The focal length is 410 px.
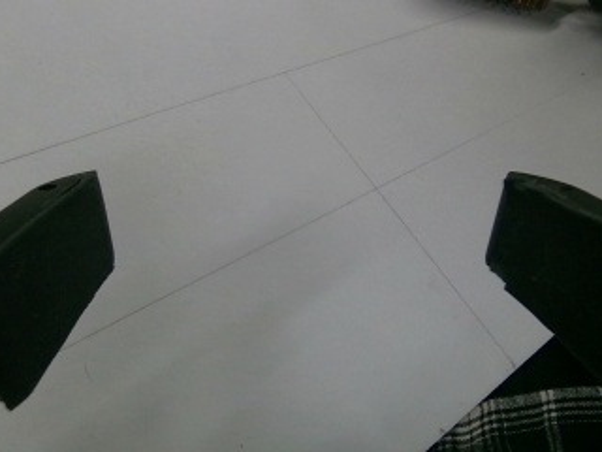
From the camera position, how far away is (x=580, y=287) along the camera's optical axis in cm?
7.7

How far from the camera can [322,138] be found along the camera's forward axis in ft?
0.765

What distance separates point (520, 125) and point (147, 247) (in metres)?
0.248

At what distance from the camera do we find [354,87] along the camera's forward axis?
0.259 metres

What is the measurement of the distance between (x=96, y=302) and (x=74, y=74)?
0.129 metres

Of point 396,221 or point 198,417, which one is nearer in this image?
point 198,417

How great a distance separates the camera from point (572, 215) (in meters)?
0.077

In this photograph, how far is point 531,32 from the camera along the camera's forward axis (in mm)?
335

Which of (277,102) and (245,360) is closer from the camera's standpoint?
(245,360)

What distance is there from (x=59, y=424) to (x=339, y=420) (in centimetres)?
10.6

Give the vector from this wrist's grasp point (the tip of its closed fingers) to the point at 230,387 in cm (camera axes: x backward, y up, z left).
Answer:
(-5.3, -6.9, 2.5)

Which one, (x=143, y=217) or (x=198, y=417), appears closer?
(x=198, y=417)

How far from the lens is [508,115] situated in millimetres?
281

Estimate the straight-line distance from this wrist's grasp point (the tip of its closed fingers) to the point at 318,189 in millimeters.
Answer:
110

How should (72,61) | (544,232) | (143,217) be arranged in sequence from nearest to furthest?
(544,232) < (143,217) < (72,61)

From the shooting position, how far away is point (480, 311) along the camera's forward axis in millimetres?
207

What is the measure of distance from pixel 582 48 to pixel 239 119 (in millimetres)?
295

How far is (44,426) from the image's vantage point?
138 mm

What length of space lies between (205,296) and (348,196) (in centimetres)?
9.2

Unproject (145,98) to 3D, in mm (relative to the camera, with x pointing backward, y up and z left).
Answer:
(-216, 69, 85)

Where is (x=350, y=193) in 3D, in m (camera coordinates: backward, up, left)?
(-0.220, 0.018, -0.026)

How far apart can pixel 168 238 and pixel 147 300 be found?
0.030 metres

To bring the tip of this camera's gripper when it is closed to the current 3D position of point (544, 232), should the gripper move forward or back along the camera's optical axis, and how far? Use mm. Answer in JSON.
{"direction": "back", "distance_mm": 25}

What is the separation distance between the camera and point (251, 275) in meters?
0.185

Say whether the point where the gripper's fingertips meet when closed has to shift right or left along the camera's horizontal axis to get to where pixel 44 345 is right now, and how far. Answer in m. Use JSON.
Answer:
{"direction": "left", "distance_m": 0.042}

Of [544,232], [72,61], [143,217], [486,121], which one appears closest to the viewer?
[544,232]

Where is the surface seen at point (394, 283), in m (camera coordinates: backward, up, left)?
(-0.202, -0.028, -0.045)
